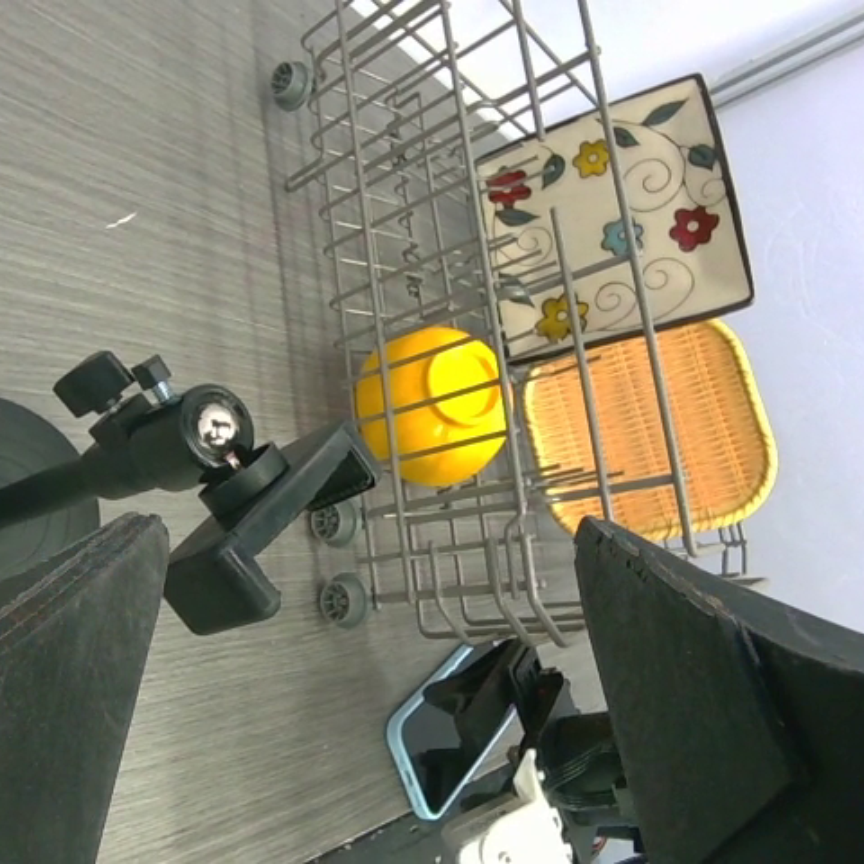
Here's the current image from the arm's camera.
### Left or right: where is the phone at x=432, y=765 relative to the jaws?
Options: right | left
right

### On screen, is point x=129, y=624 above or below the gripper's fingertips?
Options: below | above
below

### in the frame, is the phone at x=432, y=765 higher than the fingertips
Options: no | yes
no

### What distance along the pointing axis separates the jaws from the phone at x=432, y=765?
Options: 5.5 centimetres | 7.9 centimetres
5.5 centimetres

